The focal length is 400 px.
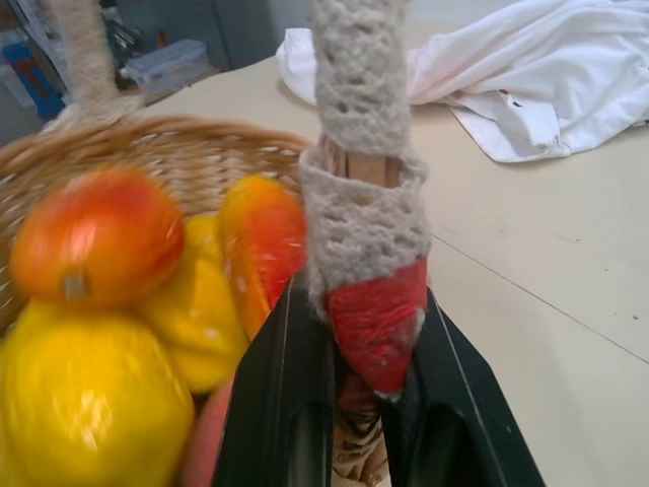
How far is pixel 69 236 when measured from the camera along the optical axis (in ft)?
0.45

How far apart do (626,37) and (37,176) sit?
44.4cm

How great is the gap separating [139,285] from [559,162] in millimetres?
354

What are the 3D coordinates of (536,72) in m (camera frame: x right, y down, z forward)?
(0.195, -0.153, 0.354)

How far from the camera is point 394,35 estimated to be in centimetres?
6.2

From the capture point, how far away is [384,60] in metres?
0.06

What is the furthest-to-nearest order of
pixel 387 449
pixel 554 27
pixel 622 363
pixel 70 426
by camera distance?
pixel 554 27, pixel 622 363, pixel 70 426, pixel 387 449

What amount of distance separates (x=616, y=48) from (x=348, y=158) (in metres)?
0.40

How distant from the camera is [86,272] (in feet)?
0.45

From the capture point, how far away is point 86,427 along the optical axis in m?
0.12

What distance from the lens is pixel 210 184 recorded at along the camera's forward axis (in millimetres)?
220

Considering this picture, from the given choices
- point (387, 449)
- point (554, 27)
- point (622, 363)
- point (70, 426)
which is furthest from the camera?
point (554, 27)

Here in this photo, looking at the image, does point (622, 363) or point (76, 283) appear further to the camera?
point (622, 363)

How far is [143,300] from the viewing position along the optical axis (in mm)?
160

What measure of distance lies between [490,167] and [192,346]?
0.31 meters

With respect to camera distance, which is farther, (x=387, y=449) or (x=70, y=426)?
(x=70, y=426)

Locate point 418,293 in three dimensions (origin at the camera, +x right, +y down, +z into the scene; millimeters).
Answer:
(15, 8, 62)

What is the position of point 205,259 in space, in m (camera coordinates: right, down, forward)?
(-0.051, 0.007, 0.179)

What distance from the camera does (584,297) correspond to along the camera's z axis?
0.786ft

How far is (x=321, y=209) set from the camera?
6.0cm

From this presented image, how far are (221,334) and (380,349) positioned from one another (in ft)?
0.38

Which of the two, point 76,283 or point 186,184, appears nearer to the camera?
point 76,283
